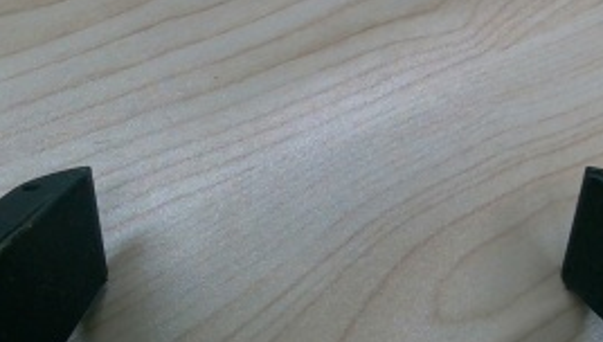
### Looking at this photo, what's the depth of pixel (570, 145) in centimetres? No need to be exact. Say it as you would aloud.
Thirteen centimetres.

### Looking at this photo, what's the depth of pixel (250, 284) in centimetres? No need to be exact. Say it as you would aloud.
Ten centimetres.

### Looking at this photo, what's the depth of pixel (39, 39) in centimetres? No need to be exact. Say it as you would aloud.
Fourteen centimetres.

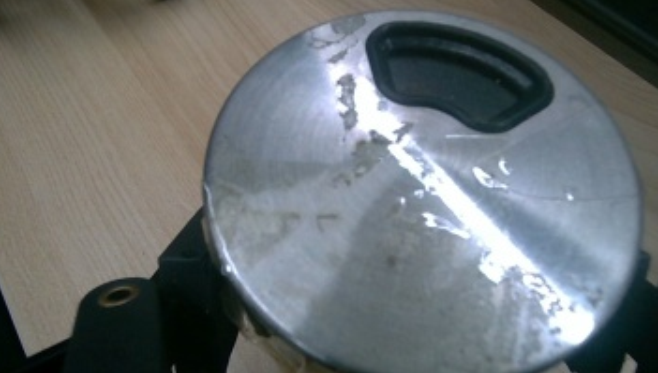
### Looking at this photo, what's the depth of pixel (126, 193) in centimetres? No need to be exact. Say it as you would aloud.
Sixteen centimetres.

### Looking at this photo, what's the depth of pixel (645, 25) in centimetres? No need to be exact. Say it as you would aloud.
Eighteen centimetres.

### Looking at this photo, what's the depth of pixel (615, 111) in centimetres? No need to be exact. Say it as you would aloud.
Seventeen centimetres.

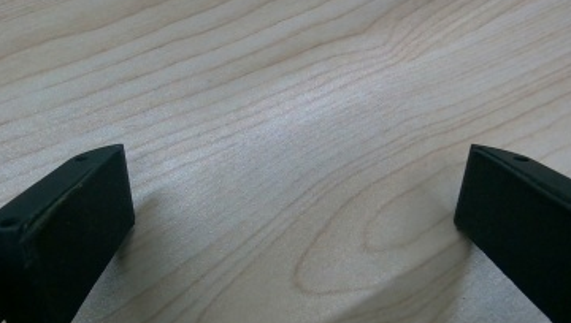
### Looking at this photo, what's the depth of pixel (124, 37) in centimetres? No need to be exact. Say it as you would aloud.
Fourteen centimetres.

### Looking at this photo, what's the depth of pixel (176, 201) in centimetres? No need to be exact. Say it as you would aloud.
Eleven centimetres.

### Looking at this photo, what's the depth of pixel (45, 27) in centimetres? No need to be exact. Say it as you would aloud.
Fourteen centimetres.

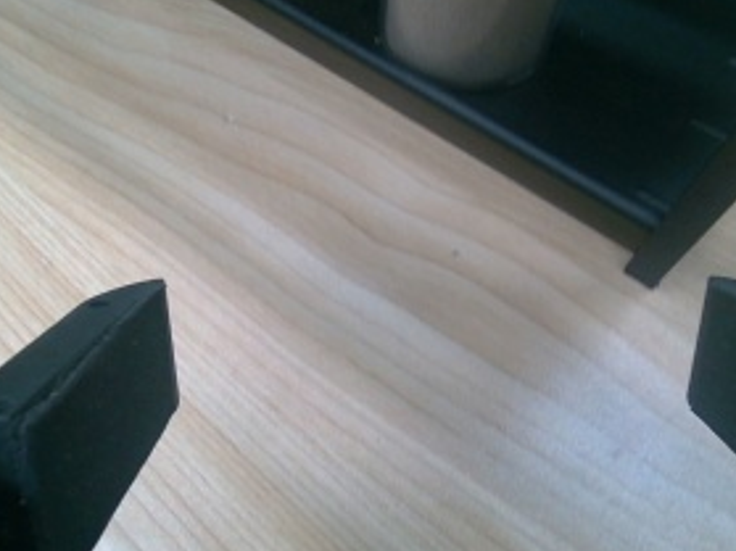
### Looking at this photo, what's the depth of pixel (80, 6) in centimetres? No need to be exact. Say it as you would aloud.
Twenty-two centimetres.

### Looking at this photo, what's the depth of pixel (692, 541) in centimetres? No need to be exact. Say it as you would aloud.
Thirteen centimetres.

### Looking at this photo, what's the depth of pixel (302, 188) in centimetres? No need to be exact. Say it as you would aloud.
Eighteen centimetres.

